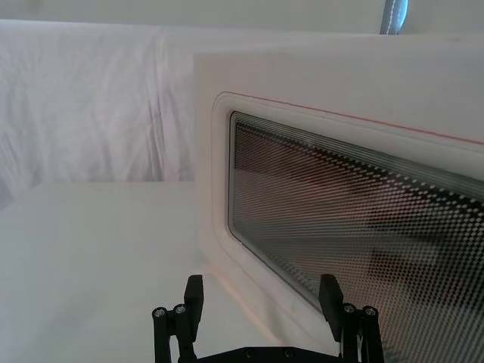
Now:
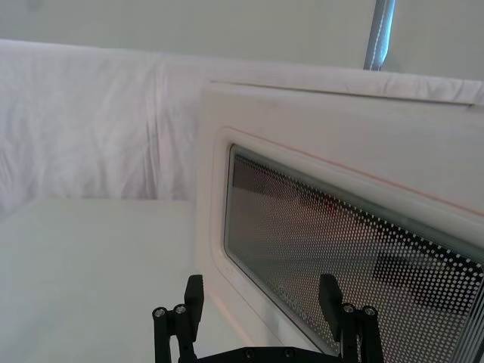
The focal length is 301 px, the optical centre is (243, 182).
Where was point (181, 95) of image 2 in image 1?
[183, 71]
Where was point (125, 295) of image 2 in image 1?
[127, 279]
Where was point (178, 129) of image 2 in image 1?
[181, 107]
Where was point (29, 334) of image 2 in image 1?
[26, 320]
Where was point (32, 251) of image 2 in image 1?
[34, 236]
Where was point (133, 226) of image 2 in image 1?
[137, 208]
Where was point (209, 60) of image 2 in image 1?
[211, 32]
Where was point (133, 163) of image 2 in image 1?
[137, 145]
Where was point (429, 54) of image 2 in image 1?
[453, 16]
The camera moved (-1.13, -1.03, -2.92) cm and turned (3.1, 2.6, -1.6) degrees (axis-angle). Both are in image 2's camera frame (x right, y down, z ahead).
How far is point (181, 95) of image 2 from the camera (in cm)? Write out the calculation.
In image 1: (183, 71)
Lens distortion: small
Without the rotation = (183, 71) rotated by (-3.1, -2.6, 1.6) degrees = (173, 86)
Disparity in y = 86 − 95 = -9 px, too small to triangulate
Estimated depth ≈ 65.1 cm
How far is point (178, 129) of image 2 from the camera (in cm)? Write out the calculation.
In image 1: (181, 107)
Lens distortion: small
Without the rotation = (181, 107) rotated by (-3.1, -2.6, 1.6) degrees = (169, 122)
Disparity in x = 169 − 178 = -9 px, too small to triangulate
Estimated depth ≈ 67.3 cm
